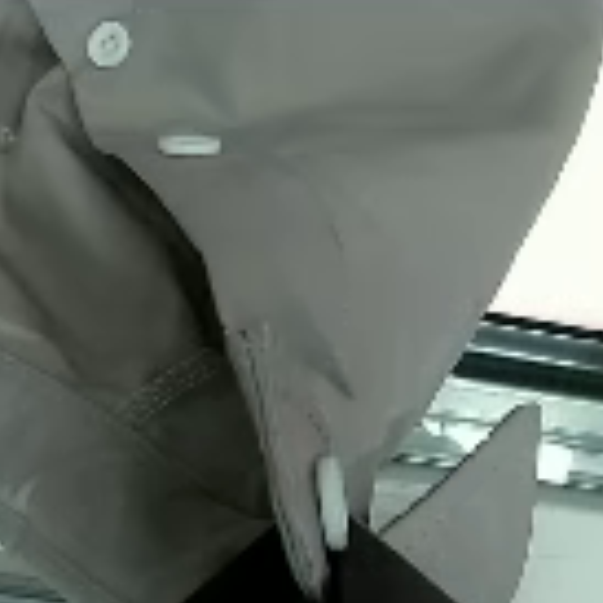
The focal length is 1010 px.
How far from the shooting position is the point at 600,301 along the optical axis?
1.175 ft

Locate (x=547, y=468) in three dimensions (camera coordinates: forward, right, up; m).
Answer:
(0.382, 0.095, -0.064)

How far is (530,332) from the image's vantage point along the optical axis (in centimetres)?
36.2

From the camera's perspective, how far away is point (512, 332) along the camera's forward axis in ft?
1.190

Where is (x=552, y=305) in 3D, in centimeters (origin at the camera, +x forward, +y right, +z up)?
(35.9, 8.9, -0.2)

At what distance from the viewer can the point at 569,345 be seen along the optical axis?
0.364 meters

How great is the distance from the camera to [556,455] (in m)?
0.380

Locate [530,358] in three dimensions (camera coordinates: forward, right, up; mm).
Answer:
(366, 83, -21)

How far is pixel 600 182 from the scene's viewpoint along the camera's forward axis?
1.124ft

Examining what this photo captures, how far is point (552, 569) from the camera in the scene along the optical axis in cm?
40.2

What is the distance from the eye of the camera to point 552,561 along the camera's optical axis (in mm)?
400

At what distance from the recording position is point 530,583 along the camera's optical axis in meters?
0.404
